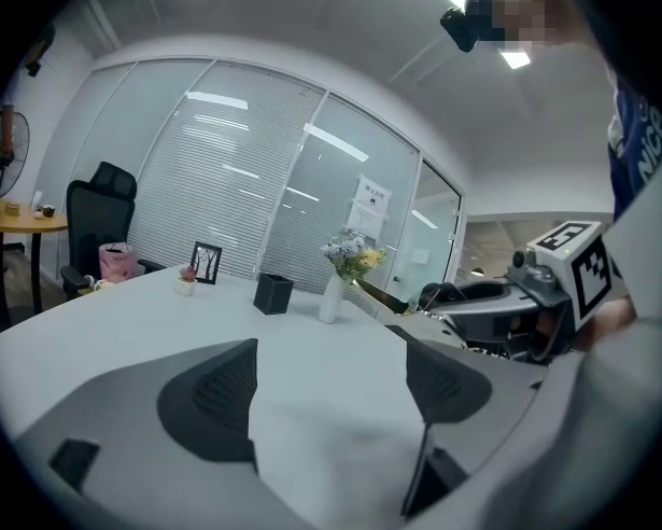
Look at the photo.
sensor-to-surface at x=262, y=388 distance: 21.4 cm
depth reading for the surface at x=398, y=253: 144.5 cm
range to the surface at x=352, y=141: 116.2 cm
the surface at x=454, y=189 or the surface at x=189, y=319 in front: the surface at x=189, y=319
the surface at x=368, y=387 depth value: 28.5 cm
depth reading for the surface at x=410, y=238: 167.5 cm
